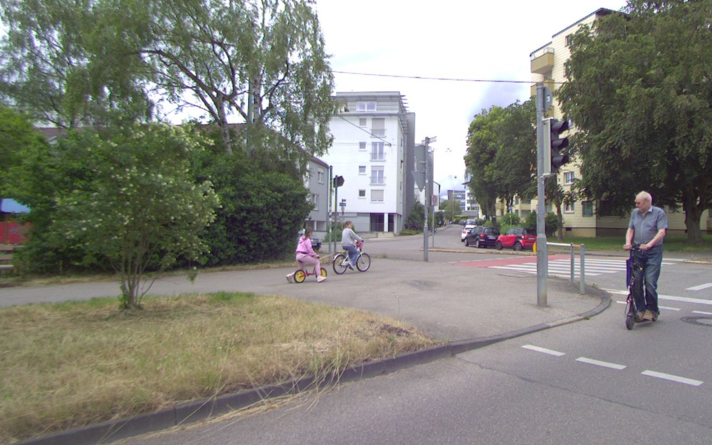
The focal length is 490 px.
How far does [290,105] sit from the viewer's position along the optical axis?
18657 millimetres

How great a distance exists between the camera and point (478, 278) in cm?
1117

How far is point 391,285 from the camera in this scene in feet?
33.3

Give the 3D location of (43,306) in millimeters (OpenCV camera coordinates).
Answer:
(-4734, 1229, 7793)

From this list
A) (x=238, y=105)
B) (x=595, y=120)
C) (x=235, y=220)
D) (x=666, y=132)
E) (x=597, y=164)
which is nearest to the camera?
(x=235, y=220)

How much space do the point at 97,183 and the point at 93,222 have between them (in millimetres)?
879

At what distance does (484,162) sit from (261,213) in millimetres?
51416

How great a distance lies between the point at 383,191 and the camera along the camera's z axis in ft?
195

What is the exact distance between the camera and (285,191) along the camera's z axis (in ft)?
51.3

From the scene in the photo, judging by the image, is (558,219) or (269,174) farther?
(558,219)

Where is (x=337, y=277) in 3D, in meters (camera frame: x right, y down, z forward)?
(-0.42, 1.25, 11.60)

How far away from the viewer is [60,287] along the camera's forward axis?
1087cm

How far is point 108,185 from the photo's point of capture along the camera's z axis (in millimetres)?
7094

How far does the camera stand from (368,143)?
2352 inches

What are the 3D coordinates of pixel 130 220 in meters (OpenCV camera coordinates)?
(-3.08, -0.03, 6.93)

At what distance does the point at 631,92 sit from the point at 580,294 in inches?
852

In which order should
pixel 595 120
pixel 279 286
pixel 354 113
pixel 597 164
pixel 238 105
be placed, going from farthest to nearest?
pixel 354 113, pixel 597 164, pixel 595 120, pixel 238 105, pixel 279 286

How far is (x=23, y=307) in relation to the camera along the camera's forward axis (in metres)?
7.81

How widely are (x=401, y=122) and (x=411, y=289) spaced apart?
56398mm

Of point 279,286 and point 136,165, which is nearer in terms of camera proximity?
point 136,165

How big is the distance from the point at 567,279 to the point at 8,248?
12.7 meters

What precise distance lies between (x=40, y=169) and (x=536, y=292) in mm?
11486

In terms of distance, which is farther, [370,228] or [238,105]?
[370,228]
